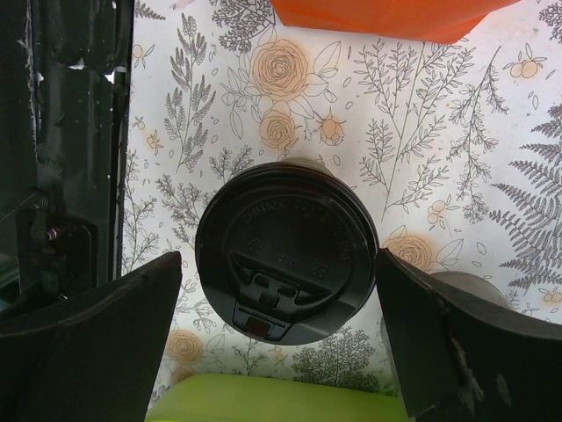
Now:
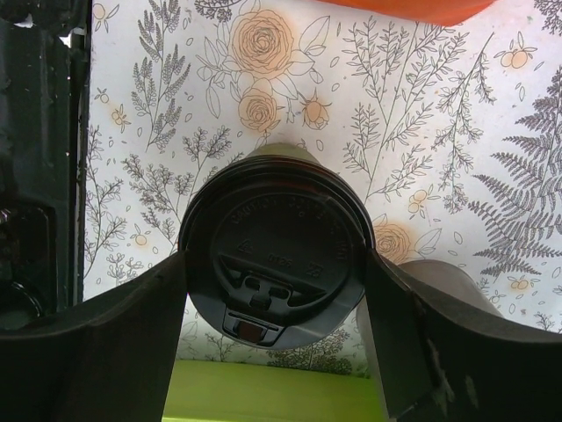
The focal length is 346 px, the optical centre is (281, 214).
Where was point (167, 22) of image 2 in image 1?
[195, 56]
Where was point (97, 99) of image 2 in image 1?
[135, 127]
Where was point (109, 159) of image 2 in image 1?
[144, 179]
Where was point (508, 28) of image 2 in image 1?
[515, 41]
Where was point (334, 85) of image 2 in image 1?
[347, 104]
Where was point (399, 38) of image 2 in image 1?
[408, 57]
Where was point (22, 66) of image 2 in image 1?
[74, 101]
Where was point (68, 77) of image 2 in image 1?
[111, 109]
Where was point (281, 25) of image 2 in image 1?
[296, 52]
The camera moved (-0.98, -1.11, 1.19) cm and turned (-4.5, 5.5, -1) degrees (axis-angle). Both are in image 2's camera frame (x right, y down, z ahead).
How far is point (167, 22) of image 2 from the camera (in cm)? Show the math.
Match in image 1: (195, 56)
Lens distortion: small
Corrected for the turn = (195, 56) rotated by (4.5, -5.5, 1) degrees = (158, 15)
Parallax in x = 158 - 167 = -9 px, too small to triangulate
Estimated depth ~ 21.5 cm
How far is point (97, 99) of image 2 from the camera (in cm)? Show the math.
Match in image 1: (135, 127)
Lens distortion: small
Corrected for the turn = (135, 127) rotated by (4.5, -5.5, 1) degrees = (92, 89)
Parallax in y = 89 - 99 = -10 px
Pixels from centre = 89 - 214 = -125 px
Depth = (focal length * move down - pixels from centre * move ahead) / parallax = (346 * (-1.11) - (-125) * 1.19) / (-10) = (-384.06 - (-148.75)) / (-10) = -235.31 / (-10) = 23.5 cm
